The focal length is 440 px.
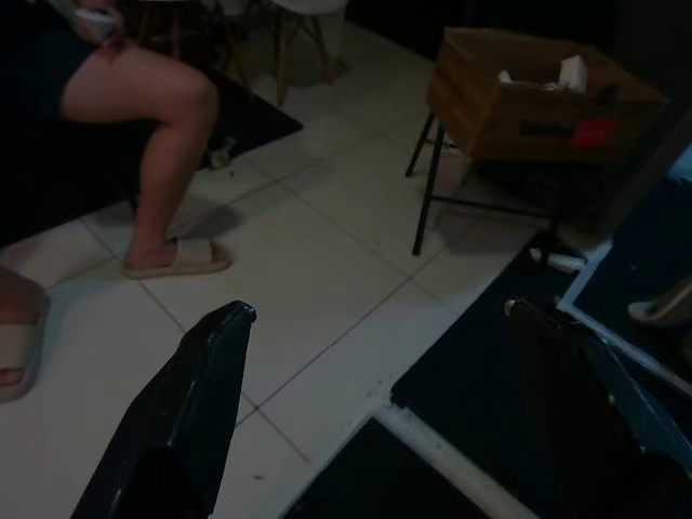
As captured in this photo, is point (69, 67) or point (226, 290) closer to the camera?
point (69, 67)

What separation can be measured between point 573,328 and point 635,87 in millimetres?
1176

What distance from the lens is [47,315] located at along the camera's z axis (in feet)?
2.967

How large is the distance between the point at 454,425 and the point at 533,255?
25.41 inches

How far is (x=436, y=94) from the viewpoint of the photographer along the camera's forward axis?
3.474 ft

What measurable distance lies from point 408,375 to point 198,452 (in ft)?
3.044

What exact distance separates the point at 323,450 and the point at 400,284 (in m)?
0.468

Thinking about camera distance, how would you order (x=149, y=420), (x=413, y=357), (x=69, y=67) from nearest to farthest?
(x=149, y=420) → (x=69, y=67) → (x=413, y=357)

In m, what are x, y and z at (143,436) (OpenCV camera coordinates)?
(-0.031, 0.027, 0.066)

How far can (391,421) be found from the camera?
2.878 ft

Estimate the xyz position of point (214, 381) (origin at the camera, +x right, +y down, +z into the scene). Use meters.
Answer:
(-0.025, 0.023, 0.080)

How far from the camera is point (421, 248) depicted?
1252 millimetres

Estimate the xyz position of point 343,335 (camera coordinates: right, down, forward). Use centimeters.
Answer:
(-1.7, 17.9, 100.5)

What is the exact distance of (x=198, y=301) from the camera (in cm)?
99.2

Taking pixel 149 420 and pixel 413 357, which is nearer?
pixel 149 420

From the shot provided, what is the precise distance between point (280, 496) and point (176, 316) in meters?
0.432

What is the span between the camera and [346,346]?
38.81 inches

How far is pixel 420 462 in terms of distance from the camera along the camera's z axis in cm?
83.1

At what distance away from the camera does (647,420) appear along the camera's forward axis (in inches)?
2.62

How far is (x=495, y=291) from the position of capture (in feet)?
3.911

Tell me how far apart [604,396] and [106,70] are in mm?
919

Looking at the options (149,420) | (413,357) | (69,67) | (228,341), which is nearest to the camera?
(149,420)
